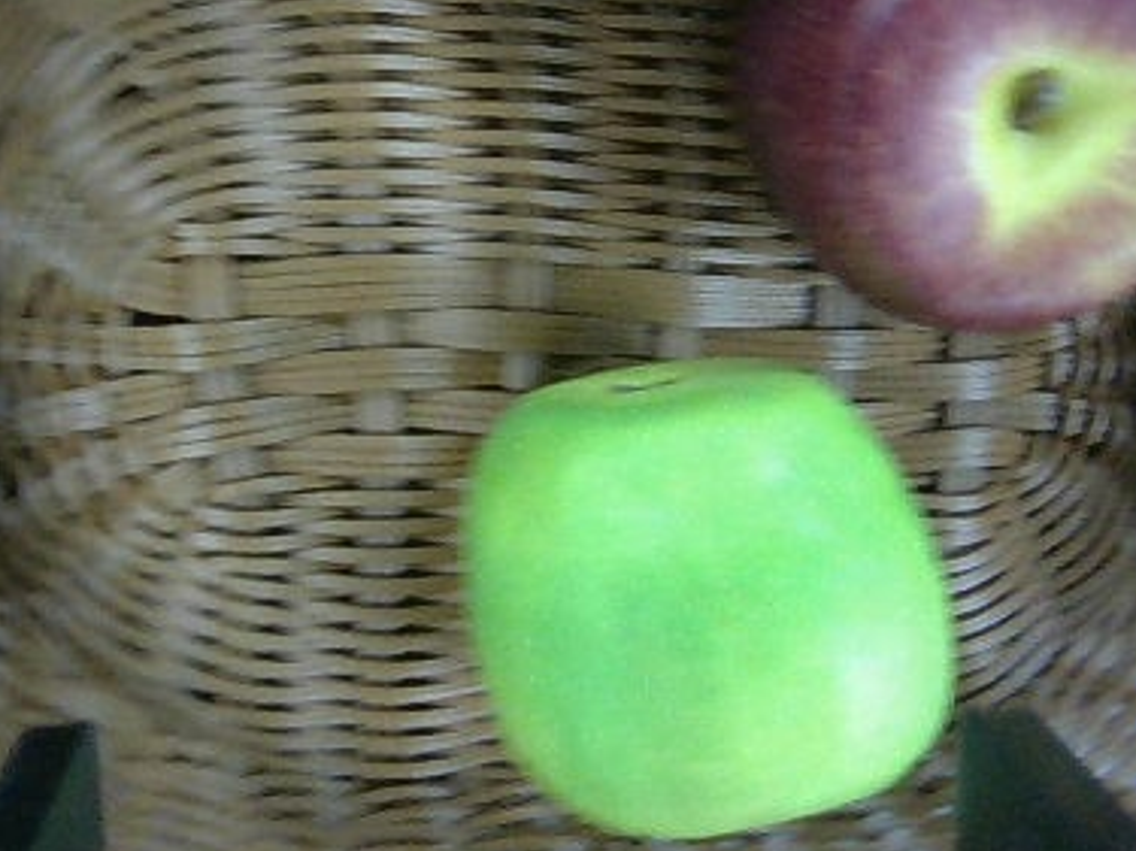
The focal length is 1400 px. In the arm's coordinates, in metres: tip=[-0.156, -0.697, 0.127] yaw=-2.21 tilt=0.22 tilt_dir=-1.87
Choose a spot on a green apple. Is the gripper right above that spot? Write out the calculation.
Green apple: at (707, 586)
Spot straight below the gripper: (360, 532)
Gap right in the image ≈ 0.043 m
Gap up in the image ≈ 0.004 m
Image right, in the arm's axes = (cos(yaw), sin(yaw)) = (cos(-2.21), sin(-2.21)) = (-0.597, -0.803)
Image up, in the arm's axes = (-sin(yaw), cos(yaw)) = (0.803, -0.597)
Move = gap right × image right + gap up × image up = 0.043 × (-0.597, -0.803) + 0.004 × (0.803, -0.597) = (-0.022, -0.037) m
Target = tip + move = (-0.156, -0.697) + (-0.022, -0.037) = (-0.178, -0.734) m
Distance to move = √((-0.022)² + (-0.037)²) = 0.043 m
Lined up (within 0.02 m)? 0.043 ≥ 0.02, so no
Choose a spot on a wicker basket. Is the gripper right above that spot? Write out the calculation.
Wicker basket: at (198, 95)
Spot straight below the gripper: (360, 532)
Gap right in the image ≈ -0.029 m
Gap up in the image ≈ 0.084 m
Image right, in the arm's axes = (cos(yaw), sin(yaw)) = (cos(-2.21), sin(-2.21)) = (-0.597, -0.803)
Image up, in the arm's axes = (-sin(yaw), cos(yaw)) = (0.803, -0.597)
Move = gap right × image right + gap up × image up = -0.029 × (-0.597, -0.803) + 0.084 × (0.803, -0.597) = (0.085, -0.027) m
Target = tip + move = (-0.156, -0.697) + (0.085, -0.027) = (-0.071, -0.724) m
Distance to move = √(0.085² + (-0.027)²) = 0.089 m
Lined up (within 0.02 m)? 0.089 ≥ 0.02, so no
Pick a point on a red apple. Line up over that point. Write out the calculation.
Red apple: at (992, 71)
Spot straight below the gripper: (360, 532)
Gap right in the image ≈ 0.094 m
Gap up in the image ≈ 0.083 m
Image right, in the arm's axes = (cos(yaw), sin(yaw)) = (cos(-2.21), sin(-2.21)) = (-0.597, -0.803)
Image up, in the arm's axes = (-sin(yaw), cos(yaw)) = (0.803, -0.597)
Move = gap right × image right + gap up × image up = 0.094 × (-0.597, -0.803) + 0.083 × (0.803, -0.597) = (0.011, -0.125) m
Target = tip + move = (-0.156, -0.697) + (0.011, -0.125) = (-0.145, -0.822) m
Distance to move = √(0.011² + (-0.125)²) = 0.125 m
Lined up before the move (within 0.02 m)? 0.125 ≥ 0.02, so no
